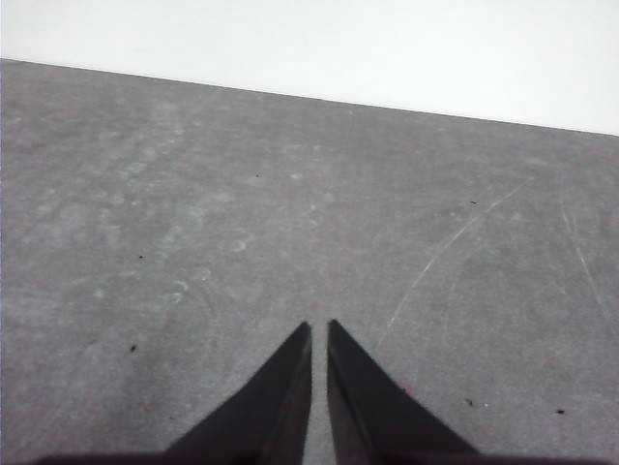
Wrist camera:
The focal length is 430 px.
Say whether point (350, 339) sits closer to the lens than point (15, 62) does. yes
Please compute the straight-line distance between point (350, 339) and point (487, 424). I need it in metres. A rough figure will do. approx 0.18 m
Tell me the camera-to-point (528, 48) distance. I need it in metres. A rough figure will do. Estimated at 0.64 m.
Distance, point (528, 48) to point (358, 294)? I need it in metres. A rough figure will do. Just about 0.53 m.
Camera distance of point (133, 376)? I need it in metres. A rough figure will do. That's 0.24 m.
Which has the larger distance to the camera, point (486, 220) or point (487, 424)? Point (486, 220), by depth.
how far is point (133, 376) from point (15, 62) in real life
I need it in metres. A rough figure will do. The distance is about 0.67 m.
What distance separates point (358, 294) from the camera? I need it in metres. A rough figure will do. Its depth is about 0.32 m.
